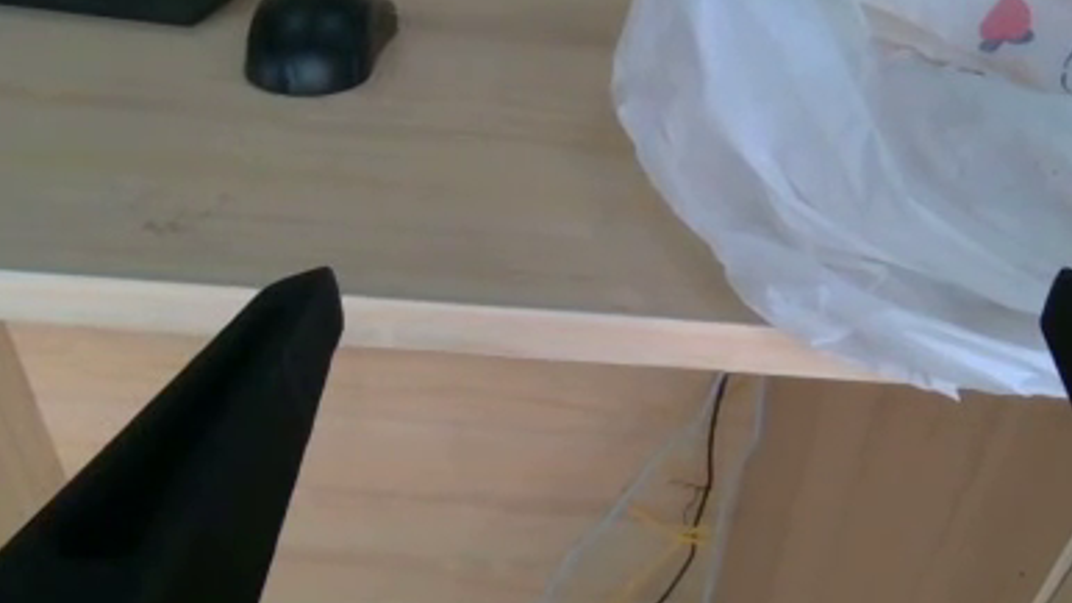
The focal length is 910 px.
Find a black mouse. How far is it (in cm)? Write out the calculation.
Location: (320, 23)
Edge pixels: (248, 38), (390, 38)
Span in pixels = 390 - 248 = 142 px
Actual span ≈ 5.7 cm
Depth = focal length × actual span / span in pixels = 910 × 5.7 / 142 = 36.5 cm
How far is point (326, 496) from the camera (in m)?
0.961
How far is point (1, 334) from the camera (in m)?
0.824
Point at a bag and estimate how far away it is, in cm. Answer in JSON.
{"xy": [962, 93], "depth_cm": 20.4}
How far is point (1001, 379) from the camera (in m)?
0.231
